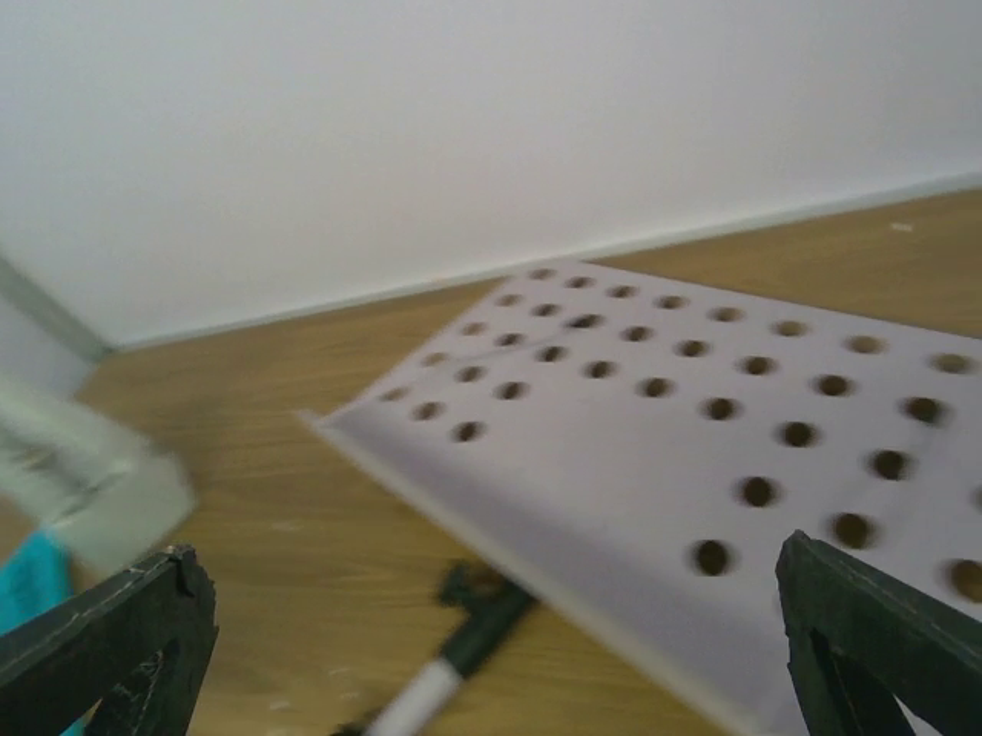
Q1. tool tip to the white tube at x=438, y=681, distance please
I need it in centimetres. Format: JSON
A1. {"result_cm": 27.1}

